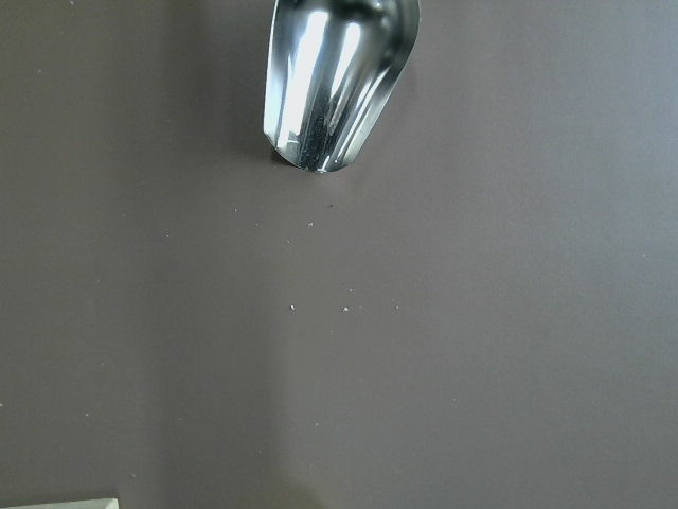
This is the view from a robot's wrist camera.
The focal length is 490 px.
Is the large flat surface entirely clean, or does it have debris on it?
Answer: The surface is not entirely clean, as small specks are scattered across it.
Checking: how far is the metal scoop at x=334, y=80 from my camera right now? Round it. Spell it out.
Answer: Thirteen inches.
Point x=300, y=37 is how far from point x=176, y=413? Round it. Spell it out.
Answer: Eleven inches.
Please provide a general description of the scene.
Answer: A shiny, curved metal object resembling a scoop extends into view from the top edge, above a plain brownish-grey surface. Small pale specks are scattered across the surface, and the corner of a light-coloured object is visible at the bottom left.
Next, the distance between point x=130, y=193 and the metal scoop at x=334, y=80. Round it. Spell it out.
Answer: Seven inches.
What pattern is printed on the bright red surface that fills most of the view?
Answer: The surface is brownish-grey rather than bright red, and it has no printed pattern.
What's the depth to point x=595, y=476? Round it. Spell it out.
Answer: Fourteen inches.
